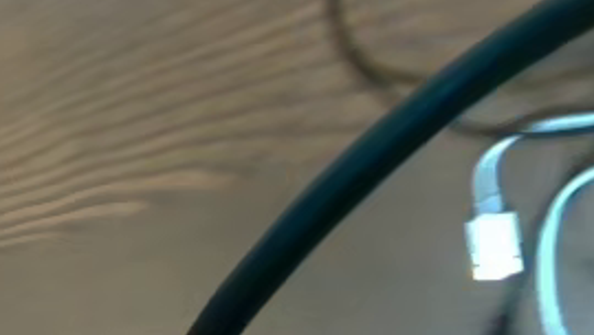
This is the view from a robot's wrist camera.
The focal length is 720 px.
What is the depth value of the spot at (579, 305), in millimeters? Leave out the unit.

314

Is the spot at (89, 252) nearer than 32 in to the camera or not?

Yes

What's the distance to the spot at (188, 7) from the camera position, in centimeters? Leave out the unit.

37.6

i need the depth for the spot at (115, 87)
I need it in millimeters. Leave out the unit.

404

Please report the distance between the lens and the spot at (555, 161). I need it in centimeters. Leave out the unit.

31.1

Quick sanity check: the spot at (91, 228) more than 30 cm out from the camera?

Yes

